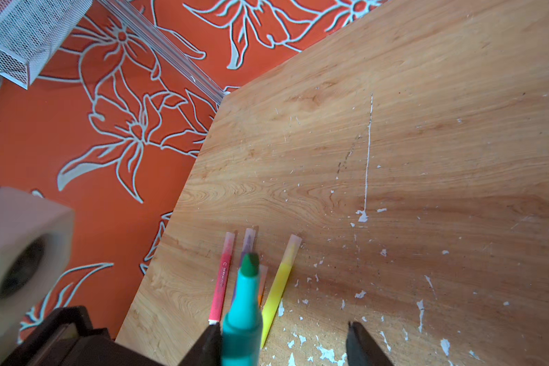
teleop check: sideways distance from claw to the yellow pen at (275, 295)? In cm, please.

left by 1.4 cm

How big is the sideways gap from the hand to the pink pen at (221, 279), and which way? In cm, please.

left by 10.3 cm

What is the projected distance from the fingertips to the pink pen at (221, 279) along the approach direction? In cm, please.

21.5 cm

How far is the yellow pen at (275, 295) in front of your fingers, counting only the direction they point? In cm, please.

14.6 cm

